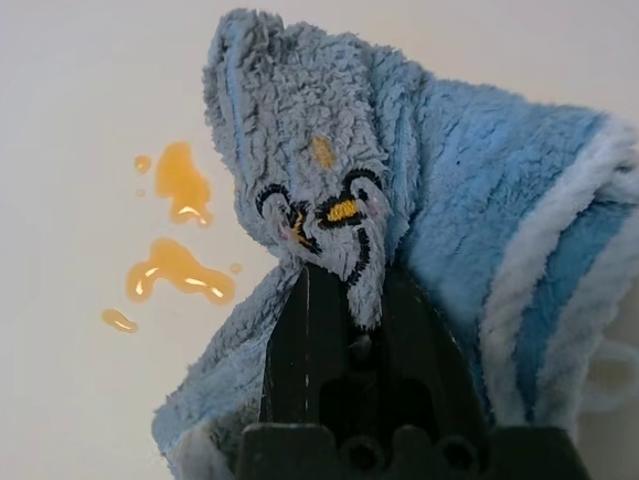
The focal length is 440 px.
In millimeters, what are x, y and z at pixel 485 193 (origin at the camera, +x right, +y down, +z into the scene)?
(43, -12, 113)

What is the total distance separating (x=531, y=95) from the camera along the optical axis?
14.8cm

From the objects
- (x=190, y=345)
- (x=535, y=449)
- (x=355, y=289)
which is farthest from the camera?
(x=190, y=345)

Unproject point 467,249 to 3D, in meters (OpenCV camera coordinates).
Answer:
(0.039, 0.003, 0.114)

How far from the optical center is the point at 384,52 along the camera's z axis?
0.121 metres

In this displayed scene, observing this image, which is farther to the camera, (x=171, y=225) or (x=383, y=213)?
(x=171, y=225)

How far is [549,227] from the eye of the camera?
0.109 meters

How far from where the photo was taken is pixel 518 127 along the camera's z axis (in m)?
0.114

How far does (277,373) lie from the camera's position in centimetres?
8.1

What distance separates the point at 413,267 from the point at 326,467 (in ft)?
0.224

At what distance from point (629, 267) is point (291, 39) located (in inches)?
4.10

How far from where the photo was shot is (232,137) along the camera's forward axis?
0.362ft

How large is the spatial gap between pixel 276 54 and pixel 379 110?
0.031m

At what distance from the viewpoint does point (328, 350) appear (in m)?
0.086

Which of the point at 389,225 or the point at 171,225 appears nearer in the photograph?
the point at 389,225

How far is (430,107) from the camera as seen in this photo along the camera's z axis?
12.0 cm

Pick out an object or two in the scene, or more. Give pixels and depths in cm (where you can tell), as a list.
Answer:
- water (176, 266)
- rag (457, 182): 11.6 cm
